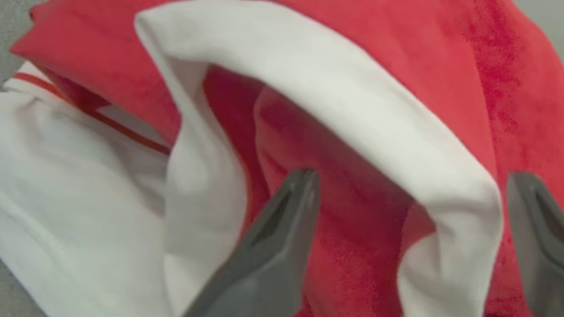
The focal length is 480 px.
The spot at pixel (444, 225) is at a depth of 10 cm.
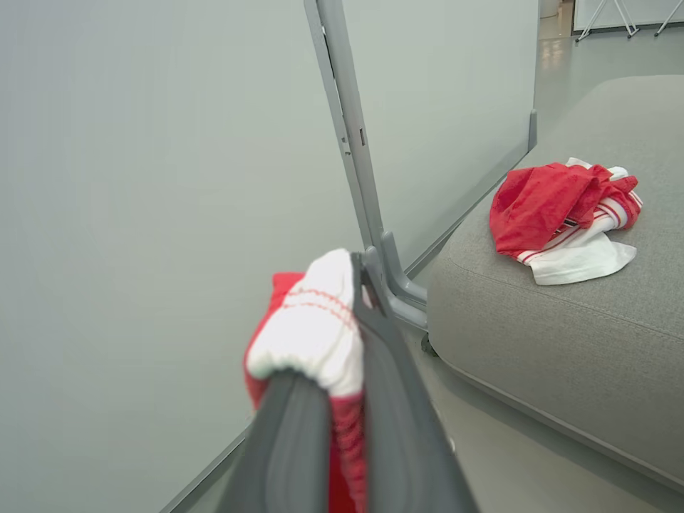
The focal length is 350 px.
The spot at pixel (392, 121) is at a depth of 78 cm.
